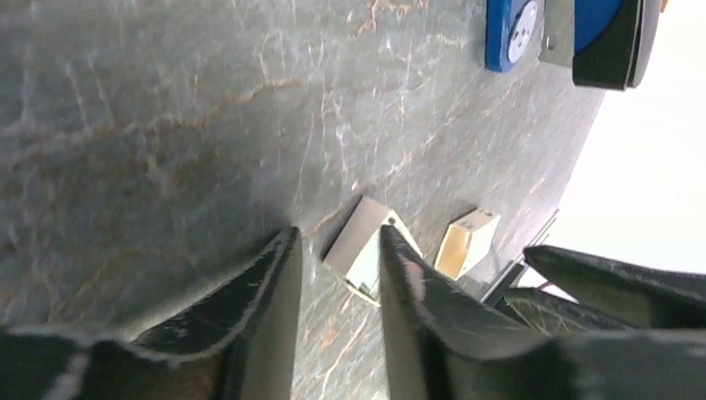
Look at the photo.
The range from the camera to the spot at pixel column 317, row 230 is sixteen centimetres.
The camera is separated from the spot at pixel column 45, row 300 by nine centimetres.
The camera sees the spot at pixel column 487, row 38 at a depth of twenty-one centimetres.
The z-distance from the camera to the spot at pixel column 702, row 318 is seventeen centimetres.
